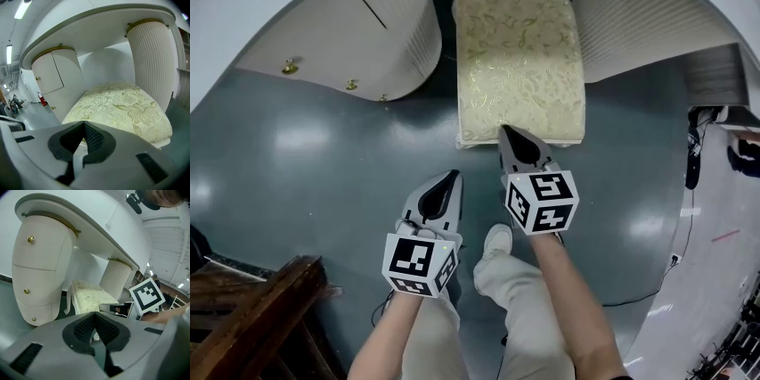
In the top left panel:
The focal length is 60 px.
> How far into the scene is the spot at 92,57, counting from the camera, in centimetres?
67.5 centimetres
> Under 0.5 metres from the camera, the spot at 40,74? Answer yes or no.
yes
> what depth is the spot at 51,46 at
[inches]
7.8 inches
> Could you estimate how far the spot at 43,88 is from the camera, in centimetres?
25.3 centimetres
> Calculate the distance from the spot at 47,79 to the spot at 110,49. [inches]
30.2 inches
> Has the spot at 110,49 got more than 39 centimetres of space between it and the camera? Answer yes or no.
yes
